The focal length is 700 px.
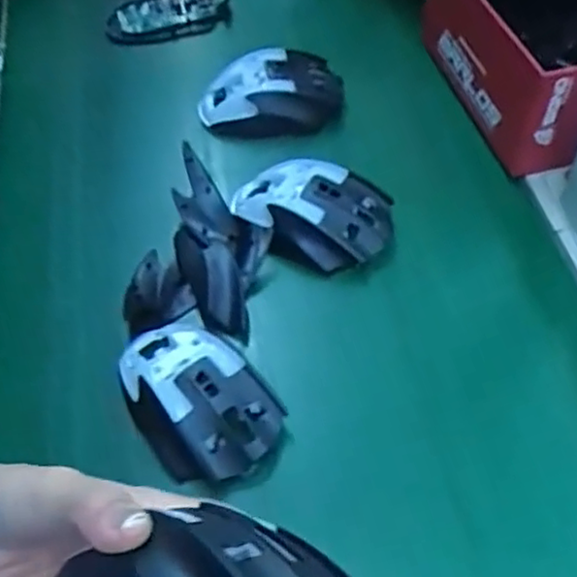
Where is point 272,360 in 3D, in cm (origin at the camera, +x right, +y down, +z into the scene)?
(-1.2, 5.4, 51.7)

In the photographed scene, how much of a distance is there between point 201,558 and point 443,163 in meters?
0.452

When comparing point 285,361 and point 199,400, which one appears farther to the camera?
point 285,361

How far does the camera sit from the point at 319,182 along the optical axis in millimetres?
479

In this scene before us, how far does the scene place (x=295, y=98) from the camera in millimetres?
565

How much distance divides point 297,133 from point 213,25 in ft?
0.665

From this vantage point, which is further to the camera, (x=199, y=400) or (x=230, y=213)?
(x=230, y=213)

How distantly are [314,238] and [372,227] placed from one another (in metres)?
0.040

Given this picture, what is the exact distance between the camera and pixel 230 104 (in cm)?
57.1

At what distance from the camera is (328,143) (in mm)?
587

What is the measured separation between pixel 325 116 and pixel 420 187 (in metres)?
0.104

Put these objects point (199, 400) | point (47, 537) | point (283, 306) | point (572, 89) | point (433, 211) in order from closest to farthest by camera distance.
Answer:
point (47, 537) < point (199, 400) < point (572, 89) < point (283, 306) < point (433, 211)

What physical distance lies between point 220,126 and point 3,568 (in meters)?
0.388

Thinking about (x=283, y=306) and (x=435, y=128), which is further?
(x=435, y=128)

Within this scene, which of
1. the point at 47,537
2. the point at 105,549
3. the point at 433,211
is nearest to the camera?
the point at 105,549

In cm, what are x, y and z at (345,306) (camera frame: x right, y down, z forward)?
(4.8, 1.6, 58.3)

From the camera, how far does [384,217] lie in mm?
476

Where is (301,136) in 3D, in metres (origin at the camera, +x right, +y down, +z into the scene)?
(0.010, -0.124, 0.575)

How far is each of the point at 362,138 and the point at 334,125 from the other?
0.250 feet

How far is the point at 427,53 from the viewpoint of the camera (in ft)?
1.989

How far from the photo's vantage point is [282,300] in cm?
52.0

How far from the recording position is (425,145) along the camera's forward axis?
0.609 metres

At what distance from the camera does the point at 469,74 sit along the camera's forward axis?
0.552m
